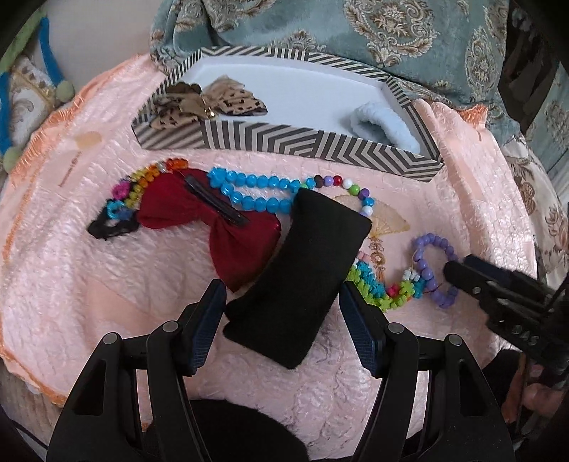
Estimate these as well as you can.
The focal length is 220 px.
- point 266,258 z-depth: 136 mm
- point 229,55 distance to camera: 268 mm
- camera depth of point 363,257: 151 mm
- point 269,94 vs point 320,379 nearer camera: point 320,379
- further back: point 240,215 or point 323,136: point 323,136
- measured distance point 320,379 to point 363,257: 90 mm
